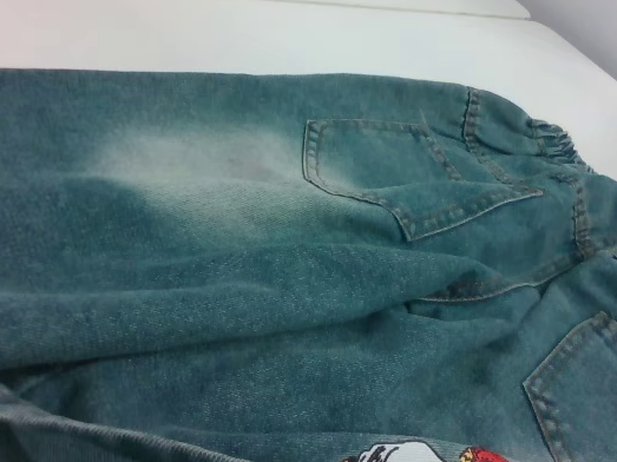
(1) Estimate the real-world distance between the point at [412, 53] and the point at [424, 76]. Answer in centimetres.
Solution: 3.5 centimeters
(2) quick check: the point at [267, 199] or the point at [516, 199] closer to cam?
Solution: the point at [267, 199]
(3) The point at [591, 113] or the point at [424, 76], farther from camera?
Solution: the point at [591, 113]
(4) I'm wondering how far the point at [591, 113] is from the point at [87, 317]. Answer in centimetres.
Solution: 61.4 centimeters
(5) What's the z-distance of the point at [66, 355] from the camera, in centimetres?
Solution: 22.6 centimeters
